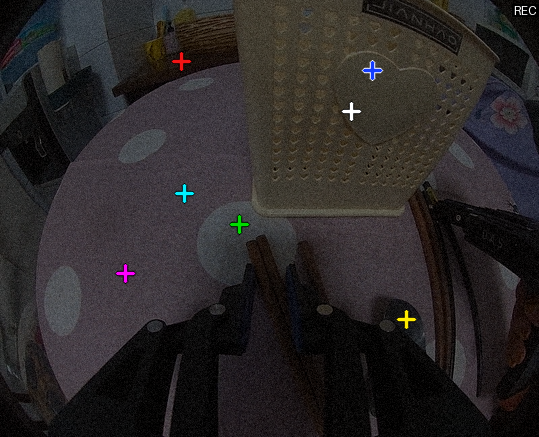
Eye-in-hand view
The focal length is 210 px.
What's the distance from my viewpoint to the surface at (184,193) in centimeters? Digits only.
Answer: 16.8
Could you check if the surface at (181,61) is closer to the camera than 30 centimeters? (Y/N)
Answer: N
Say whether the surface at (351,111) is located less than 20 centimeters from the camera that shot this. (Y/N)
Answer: Y
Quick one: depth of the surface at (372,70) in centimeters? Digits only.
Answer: 6.1
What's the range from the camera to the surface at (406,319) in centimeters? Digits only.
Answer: 9.2
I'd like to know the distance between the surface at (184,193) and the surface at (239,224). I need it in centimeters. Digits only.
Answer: 5.9
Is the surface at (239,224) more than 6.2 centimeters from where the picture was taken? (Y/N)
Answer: Y
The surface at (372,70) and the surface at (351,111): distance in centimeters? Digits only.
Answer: 2.3
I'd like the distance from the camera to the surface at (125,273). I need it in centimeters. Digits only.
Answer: 12.6
